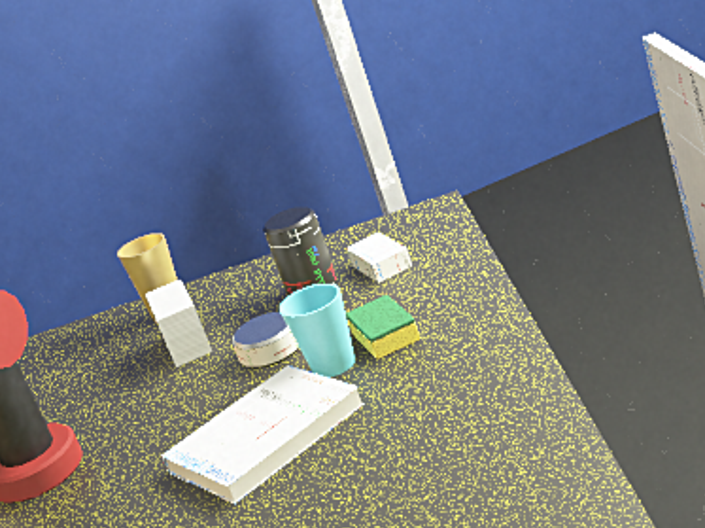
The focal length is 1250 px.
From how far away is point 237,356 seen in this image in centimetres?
161.9

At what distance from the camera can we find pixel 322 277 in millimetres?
1696

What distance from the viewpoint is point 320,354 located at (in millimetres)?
1475

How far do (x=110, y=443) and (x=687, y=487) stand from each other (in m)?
1.497

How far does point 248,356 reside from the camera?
1.563m

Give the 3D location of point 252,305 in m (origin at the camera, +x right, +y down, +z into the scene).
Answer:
(-0.140, 0.058, 1.748)

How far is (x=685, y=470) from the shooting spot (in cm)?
266.9

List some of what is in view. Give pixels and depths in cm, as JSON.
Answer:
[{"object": "cup", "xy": [320, 328], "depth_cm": 145.6}, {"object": "book", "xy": [261, 432], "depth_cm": 137.9}, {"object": "can", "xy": [263, 341], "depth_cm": 155.3}]

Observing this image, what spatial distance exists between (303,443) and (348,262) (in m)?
0.461

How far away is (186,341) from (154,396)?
0.288 ft

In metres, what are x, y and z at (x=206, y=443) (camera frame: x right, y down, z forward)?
(-0.162, 0.199, 1.394)

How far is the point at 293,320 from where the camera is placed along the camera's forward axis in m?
1.456

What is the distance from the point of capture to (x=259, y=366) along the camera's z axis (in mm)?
1564

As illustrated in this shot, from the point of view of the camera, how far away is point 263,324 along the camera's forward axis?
5.236ft
